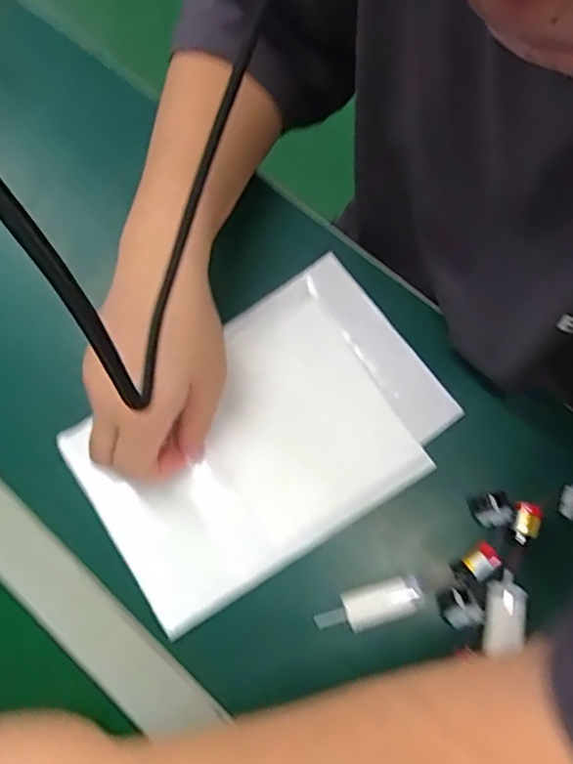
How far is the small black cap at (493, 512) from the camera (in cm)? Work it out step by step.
Endpoints: (468, 509), (514, 509)
Real span ≈ 2.9 cm
Span in pixels = 514 - 468 = 46 px
Focal length ≈ 600 px
Depth = focal length * real span / span in pixels = 600 * 2.9 / 46 = 37.8 cm
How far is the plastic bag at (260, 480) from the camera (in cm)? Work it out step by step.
Endpoints: (116, 550), (412, 349)
Real span ≈ 24.4 cm
Span in pixels = sqrt((412 - 116)^2 + (550 - 349)^2) = 358 px
Depth = focal length * real span / span in pixels = 600 * 24.4 / 358 = 40.9 cm
